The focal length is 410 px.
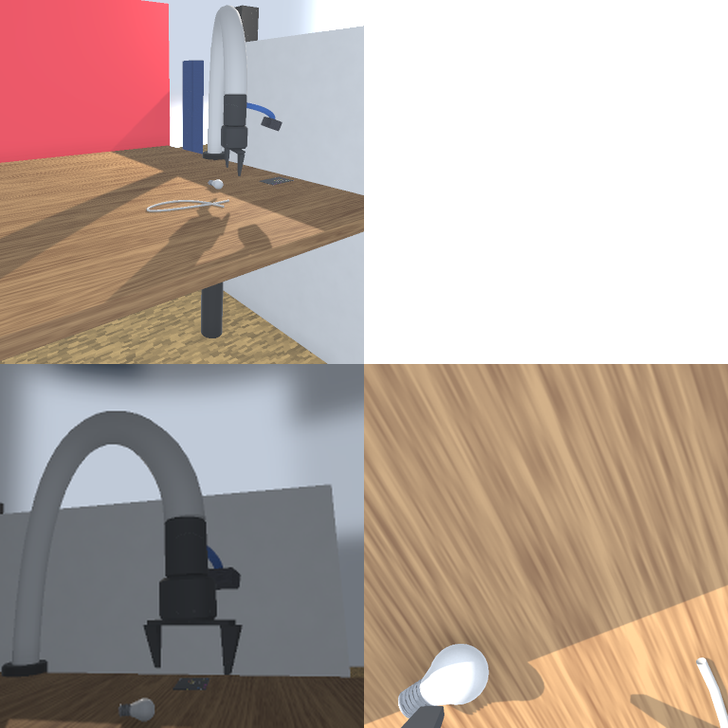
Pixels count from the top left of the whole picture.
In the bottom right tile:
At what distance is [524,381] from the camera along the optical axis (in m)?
0.147

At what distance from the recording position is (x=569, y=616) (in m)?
0.181

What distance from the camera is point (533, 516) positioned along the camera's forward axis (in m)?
0.165

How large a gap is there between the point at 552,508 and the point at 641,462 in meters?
0.039

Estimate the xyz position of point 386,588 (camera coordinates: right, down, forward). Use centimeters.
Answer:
(-7.0, 1.9, 17.8)

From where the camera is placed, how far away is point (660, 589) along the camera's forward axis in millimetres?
175

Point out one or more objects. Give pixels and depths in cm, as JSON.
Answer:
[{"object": "bulb", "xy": [447, 680], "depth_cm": 16.5}]

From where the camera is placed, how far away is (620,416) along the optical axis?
151 millimetres

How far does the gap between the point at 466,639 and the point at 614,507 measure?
9.0 cm

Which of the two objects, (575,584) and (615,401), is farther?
(575,584)

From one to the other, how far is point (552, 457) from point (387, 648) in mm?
116

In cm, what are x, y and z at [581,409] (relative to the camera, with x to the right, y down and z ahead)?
(1.3, -5.1, 15.0)

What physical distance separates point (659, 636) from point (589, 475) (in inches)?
3.17

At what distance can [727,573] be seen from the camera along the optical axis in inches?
6.78

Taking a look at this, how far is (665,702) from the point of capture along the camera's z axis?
197 mm

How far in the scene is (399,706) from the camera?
17.8 cm
